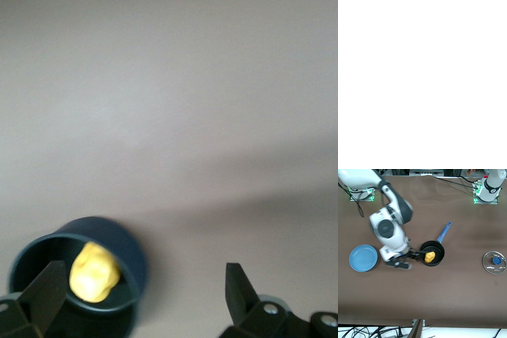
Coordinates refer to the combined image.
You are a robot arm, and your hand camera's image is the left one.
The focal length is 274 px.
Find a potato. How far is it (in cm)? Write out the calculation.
Location: (96, 272)
Endpoints: (74, 261), (113, 287)
Apparent size = sqrt((113 - 74)^2 + (287 - 261)^2) = 47 px
Actual size: about 6.4 cm
Depth = focal length * actual size / apparent size = 274 * 6.4 / 47 = 37.3 cm
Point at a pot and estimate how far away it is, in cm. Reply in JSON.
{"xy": [130, 261], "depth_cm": 33.8}
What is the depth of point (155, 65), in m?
0.36
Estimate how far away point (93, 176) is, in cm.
39.5
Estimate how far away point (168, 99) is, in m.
0.36
